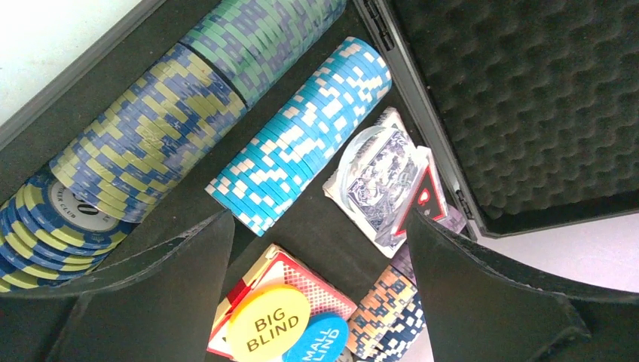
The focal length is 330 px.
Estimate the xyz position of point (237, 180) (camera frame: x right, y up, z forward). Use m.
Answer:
(-0.039, 0.000, 0.151)

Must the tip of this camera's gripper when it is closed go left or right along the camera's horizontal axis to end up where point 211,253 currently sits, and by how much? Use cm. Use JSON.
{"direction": "left", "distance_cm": 3.9}

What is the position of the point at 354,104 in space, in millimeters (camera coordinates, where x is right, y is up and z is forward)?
(16, 39, 165)

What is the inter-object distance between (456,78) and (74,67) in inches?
8.17

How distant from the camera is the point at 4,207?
114 millimetres

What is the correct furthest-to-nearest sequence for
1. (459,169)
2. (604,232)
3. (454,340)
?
(604,232), (459,169), (454,340)

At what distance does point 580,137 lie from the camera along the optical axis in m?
0.25

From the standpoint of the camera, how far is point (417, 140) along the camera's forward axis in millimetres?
223

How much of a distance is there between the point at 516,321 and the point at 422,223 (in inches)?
2.41

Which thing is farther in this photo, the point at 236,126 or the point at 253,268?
the point at 253,268

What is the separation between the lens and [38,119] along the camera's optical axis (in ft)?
0.37

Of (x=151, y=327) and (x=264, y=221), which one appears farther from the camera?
(x=264, y=221)

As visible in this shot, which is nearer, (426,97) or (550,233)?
(426,97)

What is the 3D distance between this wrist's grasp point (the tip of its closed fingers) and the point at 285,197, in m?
0.02

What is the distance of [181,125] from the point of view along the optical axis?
0.404ft

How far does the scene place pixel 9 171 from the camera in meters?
0.11

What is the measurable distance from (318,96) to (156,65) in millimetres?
72

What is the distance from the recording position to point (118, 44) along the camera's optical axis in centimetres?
11.9

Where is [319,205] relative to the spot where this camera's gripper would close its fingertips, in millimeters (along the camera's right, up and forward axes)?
(0, 2, 45)

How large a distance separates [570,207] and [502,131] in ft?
0.40

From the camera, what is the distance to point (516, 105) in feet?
0.77

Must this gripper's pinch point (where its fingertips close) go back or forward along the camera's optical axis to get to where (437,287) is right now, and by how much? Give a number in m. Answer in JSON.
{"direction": "back", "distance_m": 0.039}

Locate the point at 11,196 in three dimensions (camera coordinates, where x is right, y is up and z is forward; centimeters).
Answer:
(-11.1, -0.5, 11.5)

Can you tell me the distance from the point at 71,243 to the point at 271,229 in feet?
0.29

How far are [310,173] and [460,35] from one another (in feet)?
0.42

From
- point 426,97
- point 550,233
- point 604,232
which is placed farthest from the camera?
point 550,233

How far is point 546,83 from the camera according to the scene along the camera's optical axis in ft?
0.72
